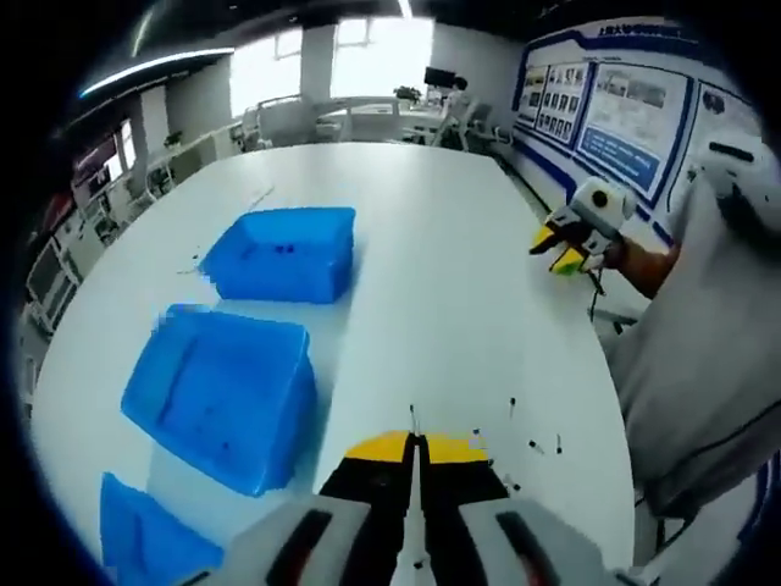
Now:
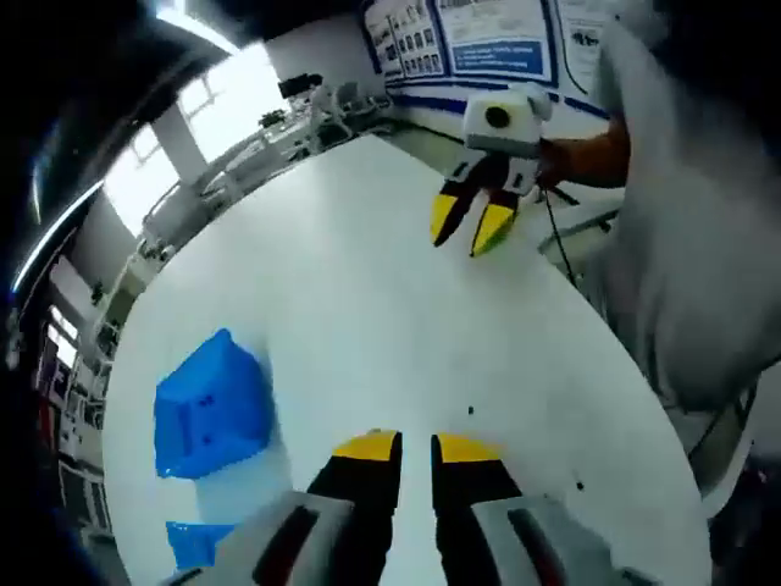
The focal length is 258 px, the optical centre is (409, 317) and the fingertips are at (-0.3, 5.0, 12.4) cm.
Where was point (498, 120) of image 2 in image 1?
[599, 201]
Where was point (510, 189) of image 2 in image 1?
[586, 248]
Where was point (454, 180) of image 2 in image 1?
[555, 222]
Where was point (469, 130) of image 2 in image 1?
[578, 197]
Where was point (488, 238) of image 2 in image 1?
[563, 263]
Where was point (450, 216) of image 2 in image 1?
[545, 241]
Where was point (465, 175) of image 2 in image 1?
[562, 223]
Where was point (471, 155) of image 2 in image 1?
[570, 214]
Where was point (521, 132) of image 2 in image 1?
[610, 217]
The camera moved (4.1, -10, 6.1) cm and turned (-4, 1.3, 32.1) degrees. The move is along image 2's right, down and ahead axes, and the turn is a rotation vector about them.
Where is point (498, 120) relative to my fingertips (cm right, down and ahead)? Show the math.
Match in image 1: (599, 201)
Lens distortion: too large to triangulate
Estimated depth ≈ 17.4 cm
Right of the camera ≈ 8.2 cm
Down from the camera ≈ -18.1 cm
From the fingertips = (right, down, depth) - fingertips = (8.2, -18.1, 17.4) - (-0.3, 5.0, 12.4) = (8.5, -23.1, 5.0) cm
Between the fingers? no
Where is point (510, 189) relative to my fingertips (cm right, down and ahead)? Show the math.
Match in image 1: (586, 248)
Lens distortion: too large to triangulate
Estimated depth ≈ 19.0 cm
Right of the camera ≈ 8.7 cm
Down from the camera ≈ -11.0 cm
From the fingertips = (right, down, depth) - fingertips = (8.7, -11.0, 19.0) - (-0.3, 5.0, 12.4) = (9.0, -16.0, 6.6) cm
Between the fingers? no
